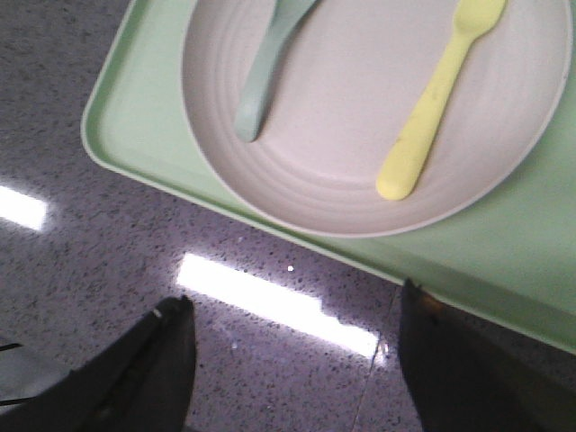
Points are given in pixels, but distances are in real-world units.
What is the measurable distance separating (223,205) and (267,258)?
0.046 m

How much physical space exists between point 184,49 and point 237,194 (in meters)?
0.107

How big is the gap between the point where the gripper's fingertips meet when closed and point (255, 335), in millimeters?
179

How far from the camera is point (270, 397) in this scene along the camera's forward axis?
0.279m

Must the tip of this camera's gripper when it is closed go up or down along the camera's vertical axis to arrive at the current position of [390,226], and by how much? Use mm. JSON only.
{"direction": "up", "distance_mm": 20}

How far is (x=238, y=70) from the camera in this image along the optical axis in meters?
0.310

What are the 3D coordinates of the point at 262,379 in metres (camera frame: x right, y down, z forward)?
(-0.014, 0.110, 0.282)

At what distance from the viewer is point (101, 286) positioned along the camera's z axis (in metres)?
0.318

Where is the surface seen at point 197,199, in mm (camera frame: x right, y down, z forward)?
(-58, -4, 295)

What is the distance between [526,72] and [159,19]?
251mm

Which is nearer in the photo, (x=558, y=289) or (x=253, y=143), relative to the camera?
(x=558, y=289)

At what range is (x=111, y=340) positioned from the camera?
1.020 ft

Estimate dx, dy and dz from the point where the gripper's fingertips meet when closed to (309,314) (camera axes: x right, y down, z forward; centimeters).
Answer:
(1.2, 3.7, 16.3)

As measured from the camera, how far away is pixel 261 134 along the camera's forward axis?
0.984 ft

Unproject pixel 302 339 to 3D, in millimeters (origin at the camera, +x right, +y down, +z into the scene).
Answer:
(11, 84, 279)

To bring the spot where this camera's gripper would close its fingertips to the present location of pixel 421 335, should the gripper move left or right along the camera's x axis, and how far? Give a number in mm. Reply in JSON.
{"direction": "right", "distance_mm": 27}

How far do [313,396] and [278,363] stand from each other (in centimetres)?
2.9

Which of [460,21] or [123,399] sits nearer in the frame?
[123,399]

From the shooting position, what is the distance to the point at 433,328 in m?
0.091

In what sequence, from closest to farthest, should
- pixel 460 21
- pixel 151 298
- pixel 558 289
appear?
pixel 558 289 < pixel 460 21 < pixel 151 298

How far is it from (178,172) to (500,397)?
27.1cm

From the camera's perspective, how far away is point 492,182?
234mm

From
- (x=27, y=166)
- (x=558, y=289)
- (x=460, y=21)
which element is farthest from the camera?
(x=27, y=166)

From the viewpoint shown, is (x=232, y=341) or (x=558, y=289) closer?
(x=558, y=289)

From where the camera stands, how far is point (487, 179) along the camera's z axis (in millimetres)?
238

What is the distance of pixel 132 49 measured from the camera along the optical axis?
33.2 centimetres

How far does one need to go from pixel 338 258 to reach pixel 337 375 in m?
0.071
